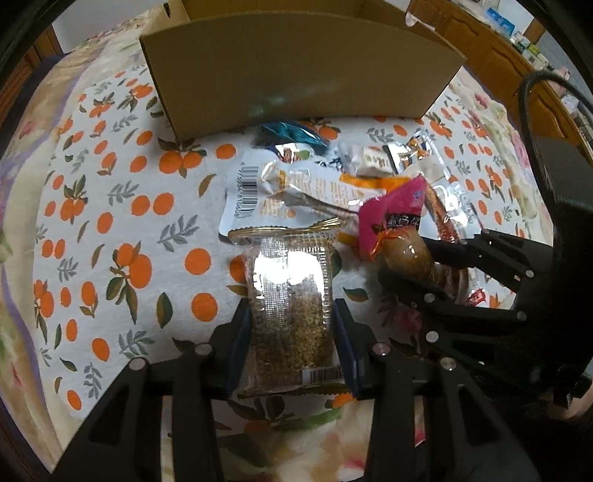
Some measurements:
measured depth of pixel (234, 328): 9 centimeters
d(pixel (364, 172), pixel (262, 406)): 21 centimeters
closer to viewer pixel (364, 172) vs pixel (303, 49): pixel (303, 49)
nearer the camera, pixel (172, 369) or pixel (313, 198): pixel (172, 369)
